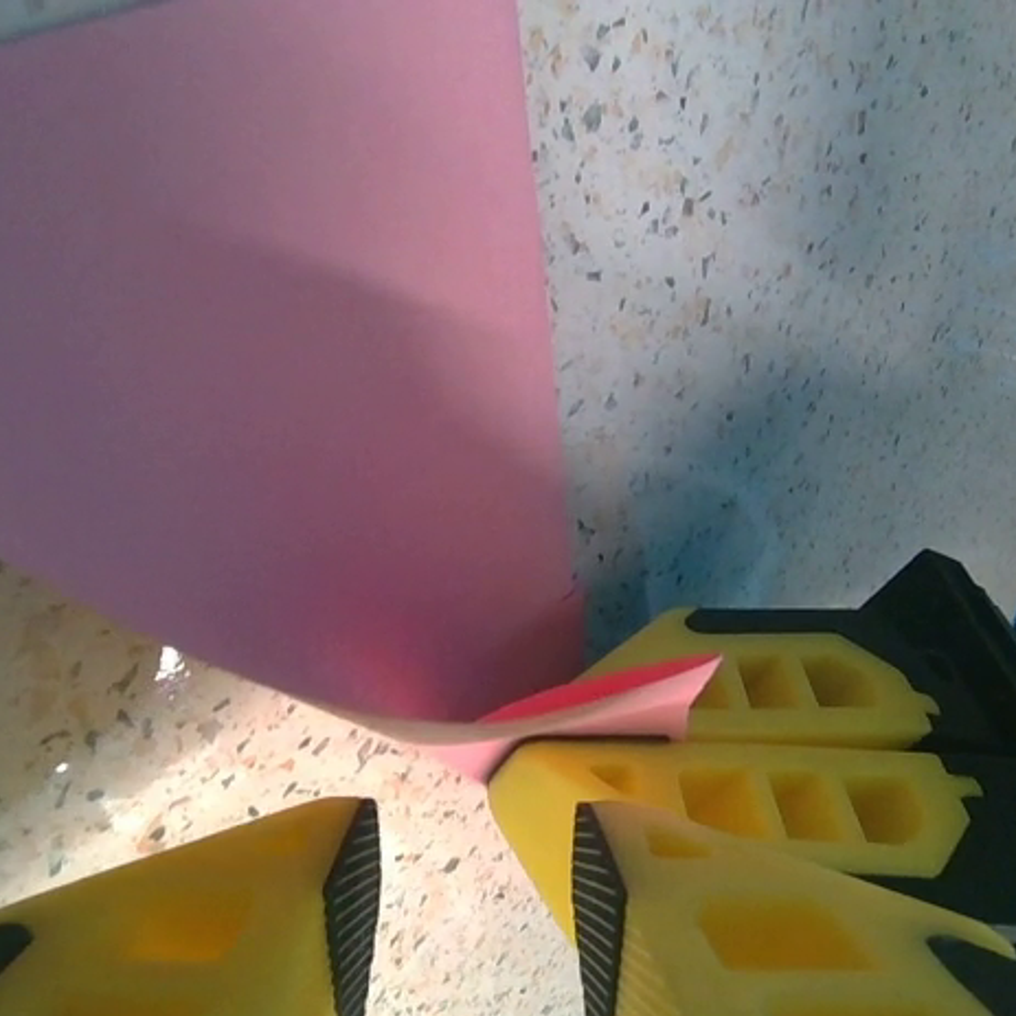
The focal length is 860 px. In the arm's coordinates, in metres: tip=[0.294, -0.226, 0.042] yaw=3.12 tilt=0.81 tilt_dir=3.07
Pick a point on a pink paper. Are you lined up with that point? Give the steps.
Pink paper: pixel (648, 701)
Where the gripper would land if it went straight down: (304, 705)
Gap right in the image ~ 0.034 m
Gap up in the image ~ -0.002 m
Image right, in the arm's axes = (cos(yaw), sin(yaw)) = (cos(3.12), sin(3.12)) = (-1.000, 0.022)
Image up, in the arm's axes = (-sin(yaw), cos(yaw)) = (-0.022, -1.000)
Move = gap right * image right + gap up * image up = 0.034 * (-1.000, 0.022) + (-0.002) * (-0.022, -1.000) = (-0.034, 0.003) m
Target = tip + move = (0.294, -0.226) + (-0.034, 0.003) = (0.260, -0.223) m
Distance to move = sqrt((-0.034)**2 + 0.003**2) = 0.034 m
Lined up (within 0.02 m)? 0.034 >= 0.02, so no
